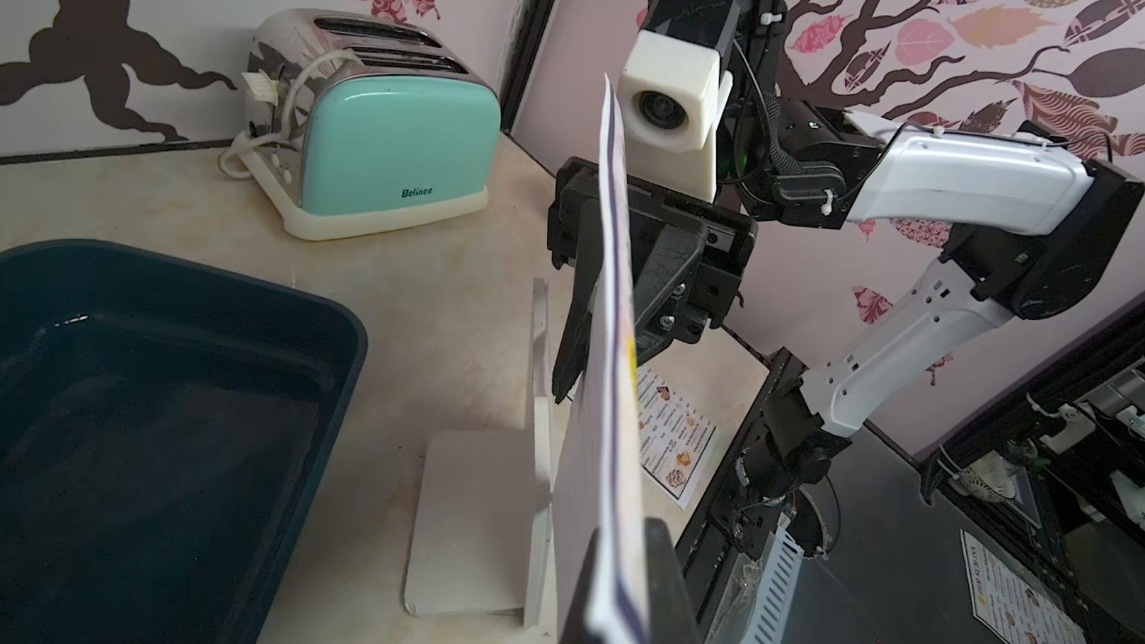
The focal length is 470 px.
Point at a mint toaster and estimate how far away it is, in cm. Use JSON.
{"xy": [382, 159], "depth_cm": 54.7}
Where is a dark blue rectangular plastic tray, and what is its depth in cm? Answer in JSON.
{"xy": [146, 383], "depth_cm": 37.9}
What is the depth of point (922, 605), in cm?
59.6
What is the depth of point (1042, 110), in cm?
60.6
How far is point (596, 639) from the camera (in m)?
0.061
